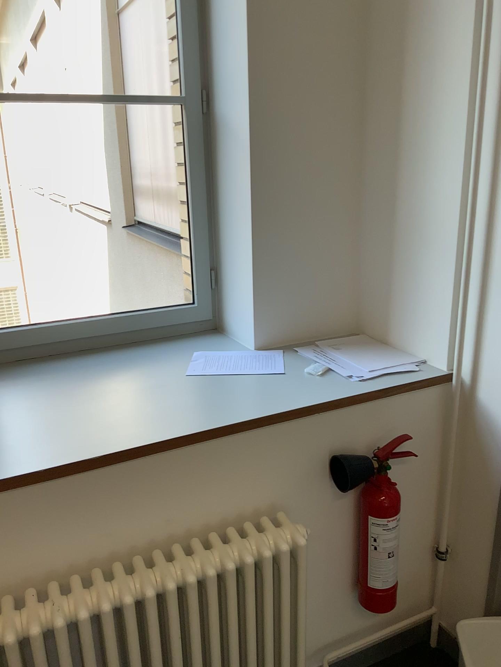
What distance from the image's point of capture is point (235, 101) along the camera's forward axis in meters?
1.71

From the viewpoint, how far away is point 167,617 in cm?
124

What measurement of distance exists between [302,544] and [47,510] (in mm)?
625

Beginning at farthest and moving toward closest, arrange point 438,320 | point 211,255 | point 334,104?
point 211,255, point 334,104, point 438,320

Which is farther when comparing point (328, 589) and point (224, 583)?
point (328, 589)

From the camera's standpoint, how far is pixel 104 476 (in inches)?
48.9

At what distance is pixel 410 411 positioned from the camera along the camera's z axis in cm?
160

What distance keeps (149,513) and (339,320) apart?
0.98m

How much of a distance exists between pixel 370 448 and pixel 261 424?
0.39 metres

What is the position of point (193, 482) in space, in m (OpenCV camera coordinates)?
(-0.14, 0.38, 1.35)

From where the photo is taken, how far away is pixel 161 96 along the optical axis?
1.84 meters

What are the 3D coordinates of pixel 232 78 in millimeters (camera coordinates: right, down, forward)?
(-53, -763, 1706)

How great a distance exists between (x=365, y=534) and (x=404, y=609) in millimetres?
498

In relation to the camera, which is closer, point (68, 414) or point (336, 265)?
point (68, 414)

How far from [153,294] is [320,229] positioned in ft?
8.45

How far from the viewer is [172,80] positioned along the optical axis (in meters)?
2.06

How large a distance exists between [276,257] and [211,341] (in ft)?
1.28

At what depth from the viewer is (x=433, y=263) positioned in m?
1.61

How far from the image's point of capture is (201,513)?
1.38 m

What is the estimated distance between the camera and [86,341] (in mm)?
1894

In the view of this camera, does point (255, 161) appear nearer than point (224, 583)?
No

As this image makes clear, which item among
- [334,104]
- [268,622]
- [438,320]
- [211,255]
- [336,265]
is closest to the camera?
[268,622]

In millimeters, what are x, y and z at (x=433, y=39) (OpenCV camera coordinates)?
(490, -767, 1481)
